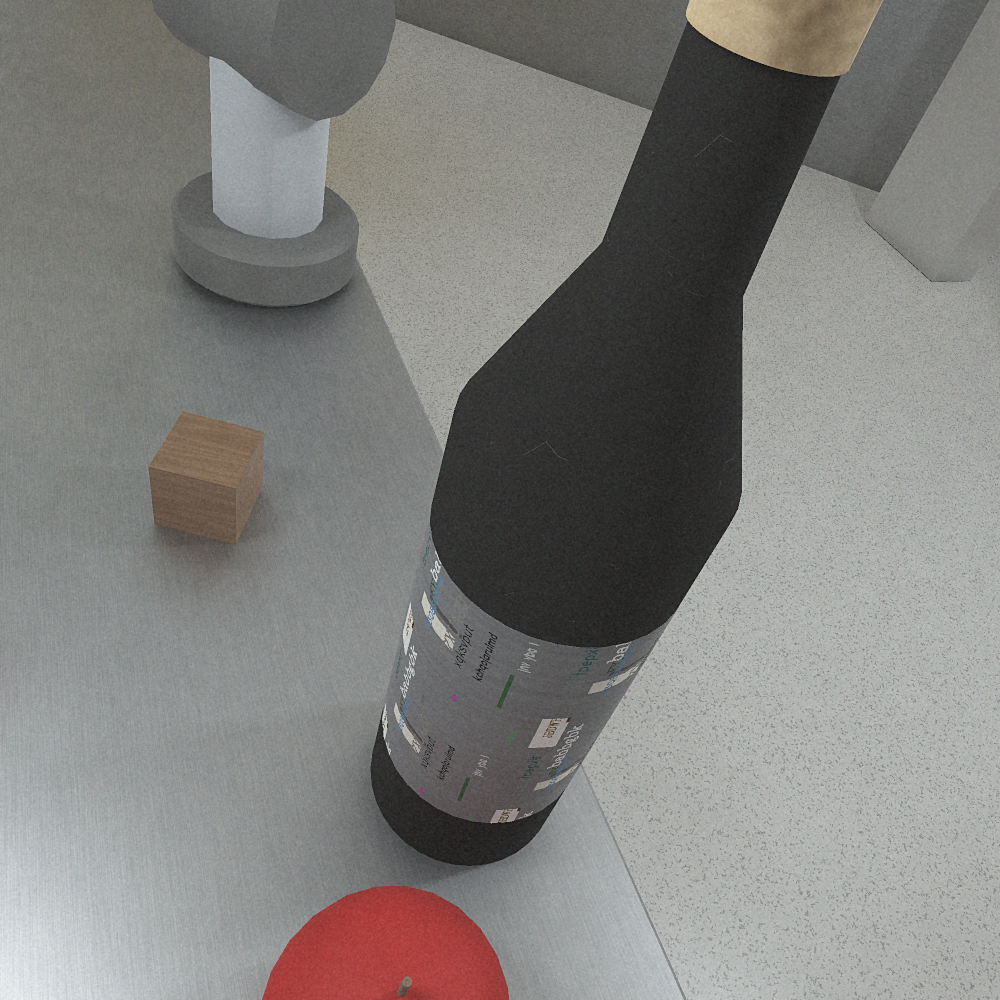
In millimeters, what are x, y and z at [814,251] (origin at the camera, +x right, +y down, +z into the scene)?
(822, -649, 2251)

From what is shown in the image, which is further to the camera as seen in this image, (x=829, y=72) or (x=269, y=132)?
(x=269, y=132)

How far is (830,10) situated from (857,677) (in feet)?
4.281

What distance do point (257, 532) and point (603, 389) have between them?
271mm

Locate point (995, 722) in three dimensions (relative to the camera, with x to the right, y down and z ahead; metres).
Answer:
(0.744, 0.334, 1.294)

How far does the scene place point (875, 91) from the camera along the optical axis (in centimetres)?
245.6

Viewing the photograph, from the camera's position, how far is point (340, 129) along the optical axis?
2.136m

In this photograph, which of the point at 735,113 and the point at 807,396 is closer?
the point at 735,113

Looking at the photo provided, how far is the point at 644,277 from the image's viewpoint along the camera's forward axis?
0.170 m

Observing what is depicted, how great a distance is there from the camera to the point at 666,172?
158 mm

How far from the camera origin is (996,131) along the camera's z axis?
2064 mm

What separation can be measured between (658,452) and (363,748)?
0.712 feet

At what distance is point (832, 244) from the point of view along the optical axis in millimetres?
2304

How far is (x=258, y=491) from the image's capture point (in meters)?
0.423

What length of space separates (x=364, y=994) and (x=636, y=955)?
128 millimetres

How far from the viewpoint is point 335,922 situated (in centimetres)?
24.8

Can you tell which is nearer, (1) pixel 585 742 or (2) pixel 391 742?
(1) pixel 585 742
